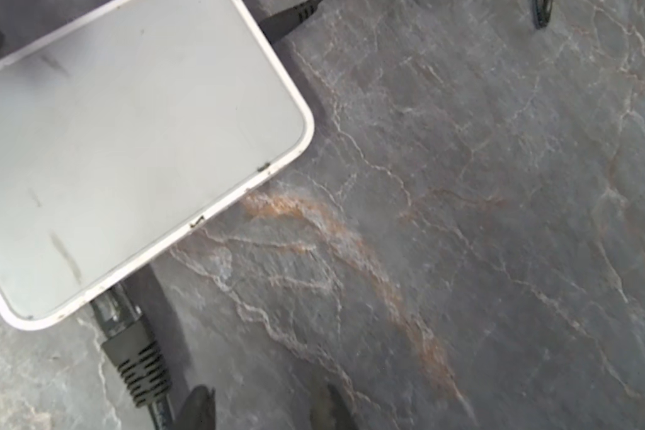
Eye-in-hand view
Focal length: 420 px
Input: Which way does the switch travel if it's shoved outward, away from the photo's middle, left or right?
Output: left
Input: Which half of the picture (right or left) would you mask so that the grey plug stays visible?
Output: right
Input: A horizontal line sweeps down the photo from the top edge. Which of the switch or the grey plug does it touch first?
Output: the switch
